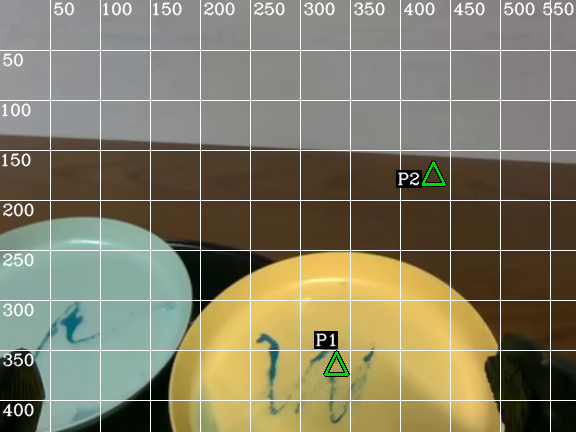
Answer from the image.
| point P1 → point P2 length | 36.4 cm |
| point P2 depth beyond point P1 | 30.0 cm |
